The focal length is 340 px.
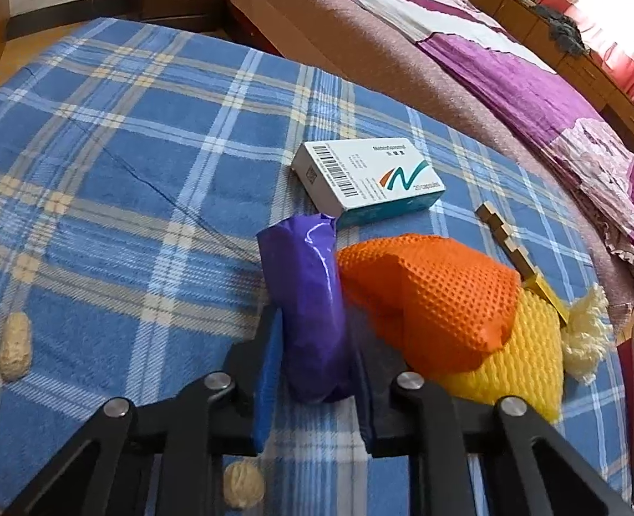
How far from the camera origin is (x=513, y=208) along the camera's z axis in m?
0.27

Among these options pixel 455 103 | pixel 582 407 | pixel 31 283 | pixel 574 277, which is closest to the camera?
pixel 31 283

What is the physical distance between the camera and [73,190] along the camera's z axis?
137 millimetres

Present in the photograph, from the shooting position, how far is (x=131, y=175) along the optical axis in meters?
0.15

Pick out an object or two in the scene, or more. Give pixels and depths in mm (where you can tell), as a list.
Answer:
- yellow foam net [517, 362]
- bed [434, 45]: 727 mm
- walnut [244, 484]: 98 mm
- white medicine box [368, 181]: 182 mm
- purple plastic wrapper [309, 301]: 118 mm
- orange foam net [434, 295]

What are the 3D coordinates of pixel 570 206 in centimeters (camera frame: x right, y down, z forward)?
(53.7, -9.6, 57.1)

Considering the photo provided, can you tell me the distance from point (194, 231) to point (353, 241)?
0.272ft

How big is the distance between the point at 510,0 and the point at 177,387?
3484 millimetres

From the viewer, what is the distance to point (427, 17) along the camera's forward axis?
0.84m

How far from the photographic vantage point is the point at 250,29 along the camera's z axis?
1.13m

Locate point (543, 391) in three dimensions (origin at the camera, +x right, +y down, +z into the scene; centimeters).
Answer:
(10.8, 6.7, 12.8)

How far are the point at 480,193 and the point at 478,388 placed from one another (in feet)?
0.60

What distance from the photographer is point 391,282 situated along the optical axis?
0.427ft

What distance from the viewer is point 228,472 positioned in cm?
10.0

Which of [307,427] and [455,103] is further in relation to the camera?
[455,103]

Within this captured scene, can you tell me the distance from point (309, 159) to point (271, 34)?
3.769 feet

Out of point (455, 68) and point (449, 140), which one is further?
point (455, 68)

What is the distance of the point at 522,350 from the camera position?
0.14 meters
